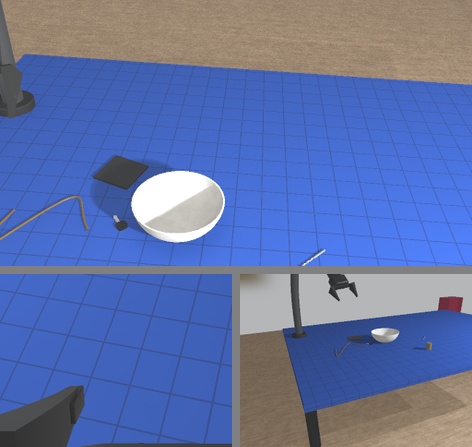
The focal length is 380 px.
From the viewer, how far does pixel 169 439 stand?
1.327 feet

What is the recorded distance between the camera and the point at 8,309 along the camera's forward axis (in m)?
0.524

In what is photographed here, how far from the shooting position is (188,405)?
0.417 m

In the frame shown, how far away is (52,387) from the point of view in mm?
460

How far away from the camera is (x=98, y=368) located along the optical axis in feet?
1.505

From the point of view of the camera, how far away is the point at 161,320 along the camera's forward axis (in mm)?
470

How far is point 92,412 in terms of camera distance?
0.437 metres

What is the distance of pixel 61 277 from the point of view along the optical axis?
0.531 meters
